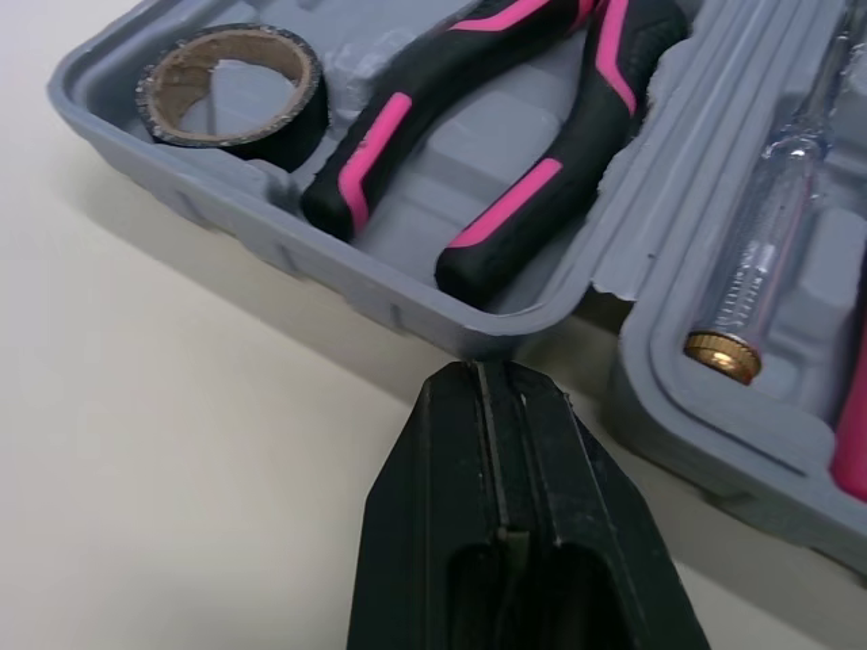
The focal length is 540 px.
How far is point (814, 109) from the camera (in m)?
0.12
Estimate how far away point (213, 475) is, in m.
0.09
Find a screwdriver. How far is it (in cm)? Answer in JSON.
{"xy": [447, 64], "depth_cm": 11.7}
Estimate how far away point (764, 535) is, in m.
0.09
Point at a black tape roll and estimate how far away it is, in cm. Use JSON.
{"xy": [176, 81], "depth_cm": 11.8}
